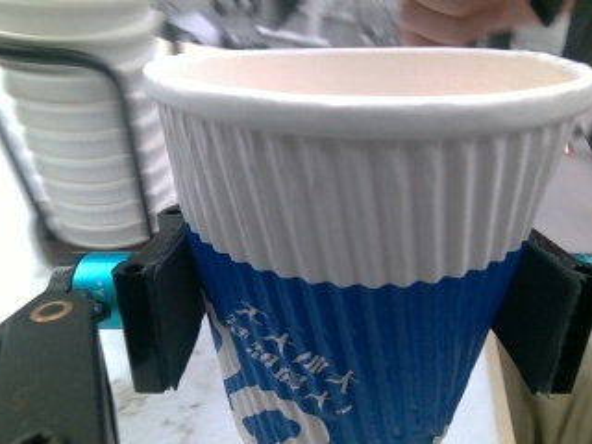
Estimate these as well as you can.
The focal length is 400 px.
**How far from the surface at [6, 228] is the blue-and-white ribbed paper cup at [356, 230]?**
approximately 11.3 inches

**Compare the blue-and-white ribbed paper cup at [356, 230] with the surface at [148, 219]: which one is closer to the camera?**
the blue-and-white ribbed paper cup at [356, 230]

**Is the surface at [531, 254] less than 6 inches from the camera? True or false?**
true

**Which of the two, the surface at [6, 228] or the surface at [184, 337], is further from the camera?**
the surface at [6, 228]

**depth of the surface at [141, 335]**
approximately 3.0 inches

